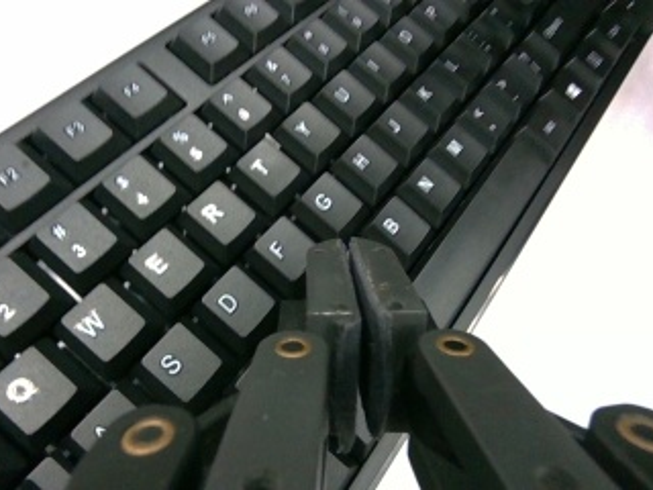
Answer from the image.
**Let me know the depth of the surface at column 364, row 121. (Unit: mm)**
roughly 139 mm

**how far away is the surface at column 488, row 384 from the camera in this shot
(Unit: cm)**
roughly 6 cm

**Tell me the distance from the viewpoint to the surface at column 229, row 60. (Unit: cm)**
roughly 13 cm

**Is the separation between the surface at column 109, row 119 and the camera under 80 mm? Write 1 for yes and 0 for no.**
0

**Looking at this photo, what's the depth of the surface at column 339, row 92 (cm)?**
roughly 14 cm

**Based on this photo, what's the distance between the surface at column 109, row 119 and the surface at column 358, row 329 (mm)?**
roughly 90 mm

